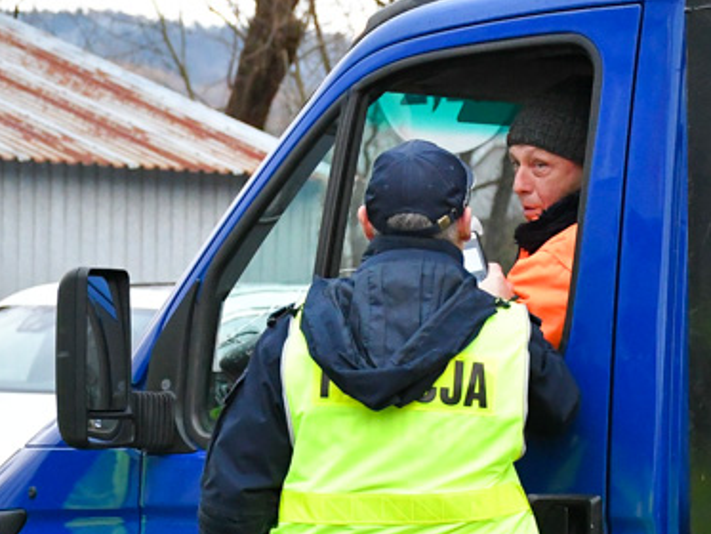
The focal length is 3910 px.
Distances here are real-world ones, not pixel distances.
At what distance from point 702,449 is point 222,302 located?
5.68ft

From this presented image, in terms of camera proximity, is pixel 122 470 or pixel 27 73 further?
pixel 27 73

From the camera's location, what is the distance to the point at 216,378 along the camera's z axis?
7511mm

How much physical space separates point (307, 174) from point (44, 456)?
2.90 feet

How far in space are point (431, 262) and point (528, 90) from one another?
0.82 m

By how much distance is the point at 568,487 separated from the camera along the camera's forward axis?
651 centimetres

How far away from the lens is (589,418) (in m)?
6.50

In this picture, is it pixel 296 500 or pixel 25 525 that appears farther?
pixel 25 525

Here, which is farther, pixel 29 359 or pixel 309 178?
pixel 29 359

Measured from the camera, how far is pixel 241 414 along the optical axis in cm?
651

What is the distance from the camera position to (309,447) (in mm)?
6386

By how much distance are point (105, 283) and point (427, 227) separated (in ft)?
2.96

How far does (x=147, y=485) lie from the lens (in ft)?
24.5

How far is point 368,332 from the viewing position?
6347 mm

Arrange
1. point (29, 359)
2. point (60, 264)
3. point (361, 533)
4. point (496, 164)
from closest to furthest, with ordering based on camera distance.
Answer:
point (361, 533) → point (496, 164) → point (29, 359) → point (60, 264)

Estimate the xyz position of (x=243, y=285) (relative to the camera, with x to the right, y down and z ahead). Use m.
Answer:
(-0.22, 0.03, 7.52)

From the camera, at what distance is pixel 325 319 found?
640 cm

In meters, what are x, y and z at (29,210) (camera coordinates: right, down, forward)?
(-2.93, -0.50, 35.21)

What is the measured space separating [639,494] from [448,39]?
1119mm

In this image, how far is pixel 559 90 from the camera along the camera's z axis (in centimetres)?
706

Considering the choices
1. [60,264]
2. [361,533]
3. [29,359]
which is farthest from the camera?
[60,264]

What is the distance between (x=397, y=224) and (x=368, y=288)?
0.15 metres

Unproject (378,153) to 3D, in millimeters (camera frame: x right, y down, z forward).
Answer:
(43, -211, 7302)
